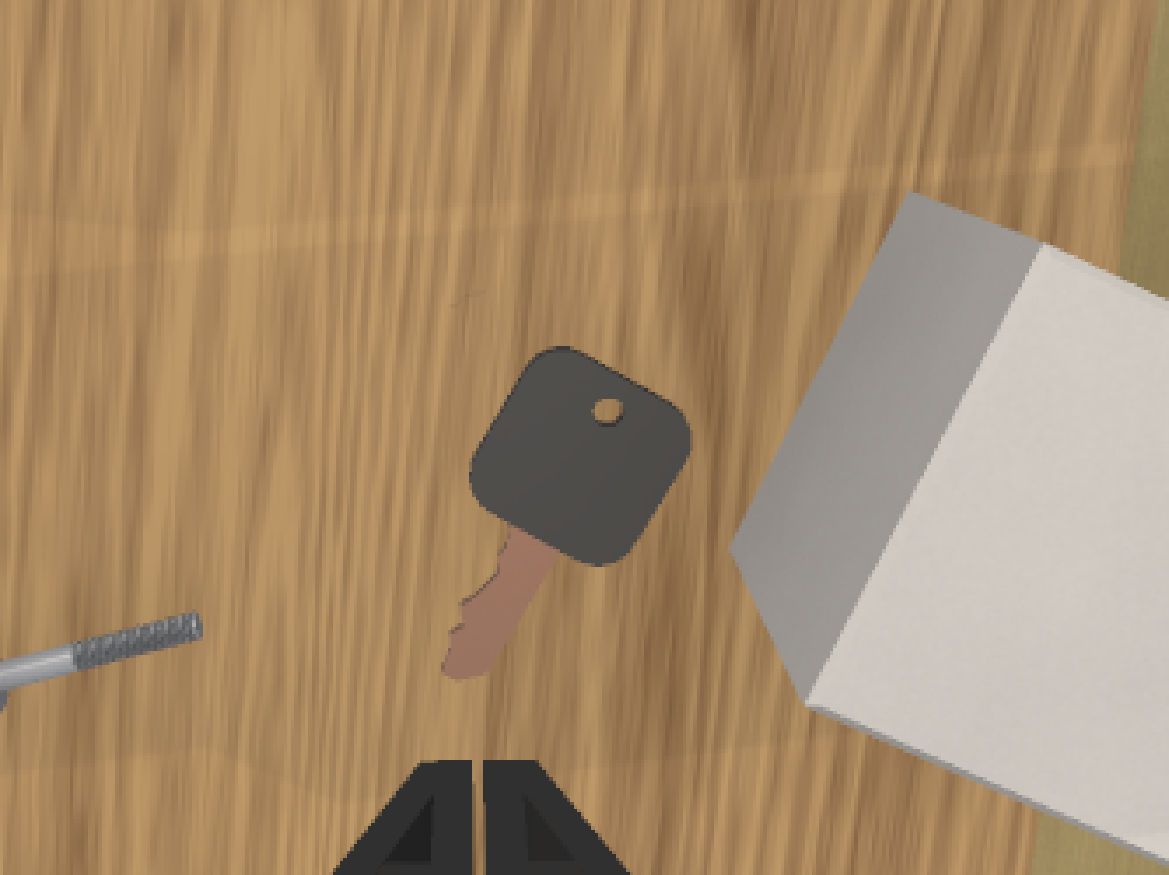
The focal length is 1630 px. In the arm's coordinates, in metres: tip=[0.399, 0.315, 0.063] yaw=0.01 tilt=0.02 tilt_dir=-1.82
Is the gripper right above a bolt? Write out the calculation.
Bolt: at (64, 659)
Spot straight below the gripper: (478, 528)
Error right in the image: about -0.055 m
Error up in the image: about -0.015 m
Image right, in the arm's axes = (cos(yaw), sin(yaw)) = (cos(0.01), sin(0.01)) = (1.000, 0.010)
Image up, in the arm's axes = (-sin(yaw), cos(yaw)) = (-0.010, 1.000)
Move = error right * image right + error up * image up = -0.055 * (1.000, 0.010) + (-0.015) * (-0.010, 1.000) = (-0.055, -0.016) m
Goal = tip + move = (0.399, 0.315) + (-0.055, -0.016) = (0.344, 0.299) m
Distance to move = sqrt((-0.055)^2 + (-0.016)^2) = 0.057 m
Lined up (within 0.02 m)? 0.057 >= 0.02, so no
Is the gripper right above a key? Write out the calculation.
Key: at (561, 488)
Spot straight below the gripper: (478, 528)
Error right in the image: about 0.011 m
Error up in the image: about 0.007 m
Image right, in the arm's axes = (cos(yaw), sin(yaw)) = (cos(0.01), sin(0.01)) = (1.000, 0.010)
Image up, in the arm's axes = (-sin(yaw), cos(yaw)) = (-0.010, 1.000)
Move = error right * image right + error up * image up = 0.011 * (1.000, 0.010) + 0.007 * (-0.010, 1.000) = (0.011, 0.007) m
Goal = tip + move = (0.399, 0.315) + (0.011, 0.007) = (0.410, 0.322) m
Distance to move = sqrt(0.011^2 + 0.007^2) = 0.013 m
Lined up (within 0.02 m)? 0.013 < 0.02, so yes
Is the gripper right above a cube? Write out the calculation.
Cube: at (1097, 544)
Spot straight below the gripper: (478, 528)
Error right in the image: about 0.063 m
Error up in the image: about 0.015 m
Image right, in the arm's axes = (cos(yaw), sin(yaw)) = (cos(0.01), sin(0.01)) = (1.000, 0.010)
Image up, in the arm's axes = (-sin(yaw), cos(yaw)) = (-0.010, 1.000)
Move = error right * image right + error up * image up = 0.063 * (1.000, 0.010) + 0.015 * (-0.010, 1.000) = (0.063, 0.016) m
Goal = tip + move = (0.399, 0.315) + (0.063, 0.016) = (0.462, 0.331) m
Distance to move = sqrt(0.063^2 + 0.016^2) = 0.065 m
Lined up (within 0.02 m)? 0.065 >= 0.02, so no
